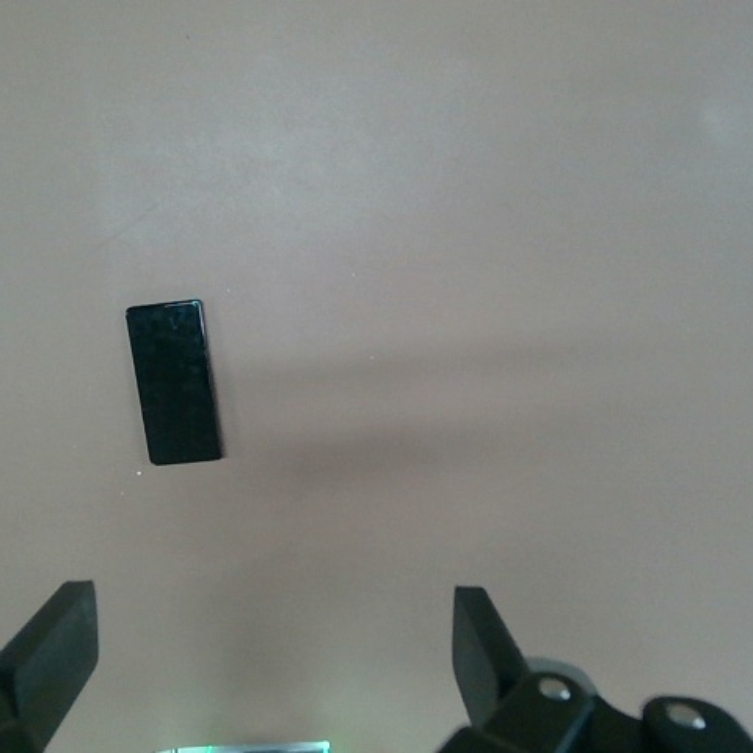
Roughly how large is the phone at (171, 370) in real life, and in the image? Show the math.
Actual size ~ 15.5 cm
Edge pixels: (162, 302), (185, 461)
Size in the image = sqrt((185 - 162)**2 + (461 - 302)**2) = 161 px
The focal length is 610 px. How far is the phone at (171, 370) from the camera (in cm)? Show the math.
Depth = focal length * actual size / size in the image = 610 * 15.5 / 161 = 58.7 cm
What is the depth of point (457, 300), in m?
0.569
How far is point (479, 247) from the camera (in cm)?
55.9
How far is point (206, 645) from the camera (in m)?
0.648
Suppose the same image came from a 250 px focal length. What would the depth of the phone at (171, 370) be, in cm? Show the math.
Depth = focal length * actual size / size in the image = 250 * 15.5 / 161 = 24.1 cm
